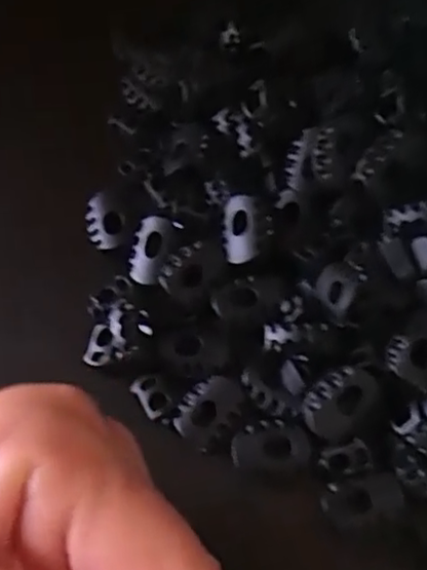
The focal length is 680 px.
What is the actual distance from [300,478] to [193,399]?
38 millimetres

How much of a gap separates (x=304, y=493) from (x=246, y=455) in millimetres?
20

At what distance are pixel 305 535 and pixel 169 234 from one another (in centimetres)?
9.9

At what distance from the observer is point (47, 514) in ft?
0.407

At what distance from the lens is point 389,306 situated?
0.183 metres

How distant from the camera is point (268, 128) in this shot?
211 mm

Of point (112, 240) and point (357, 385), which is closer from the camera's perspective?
point (357, 385)

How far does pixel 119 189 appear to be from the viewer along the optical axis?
9.26 inches

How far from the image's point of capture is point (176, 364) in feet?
0.657

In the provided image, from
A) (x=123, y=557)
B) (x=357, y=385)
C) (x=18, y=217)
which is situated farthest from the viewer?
(x=18, y=217)

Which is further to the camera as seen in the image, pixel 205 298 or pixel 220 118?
pixel 220 118

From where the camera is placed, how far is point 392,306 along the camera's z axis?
0.600 feet

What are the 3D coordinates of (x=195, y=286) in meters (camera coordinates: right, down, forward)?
(-0.005, 0.000, 0.203)

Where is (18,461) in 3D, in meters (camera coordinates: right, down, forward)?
(-0.036, 0.033, 0.126)

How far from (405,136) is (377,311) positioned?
0.051m

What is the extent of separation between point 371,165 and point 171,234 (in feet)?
0.209

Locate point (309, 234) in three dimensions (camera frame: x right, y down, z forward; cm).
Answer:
(2.9, -1.5, 20.4)

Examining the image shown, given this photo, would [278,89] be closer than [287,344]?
No

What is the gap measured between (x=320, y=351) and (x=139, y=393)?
5.5cm

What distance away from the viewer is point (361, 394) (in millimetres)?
184

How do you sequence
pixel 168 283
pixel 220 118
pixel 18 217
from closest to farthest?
pixel 168 283, pixel 220 118, pixel 18 217

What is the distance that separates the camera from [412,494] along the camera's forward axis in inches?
7.13

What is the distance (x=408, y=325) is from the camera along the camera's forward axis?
0.182 meters
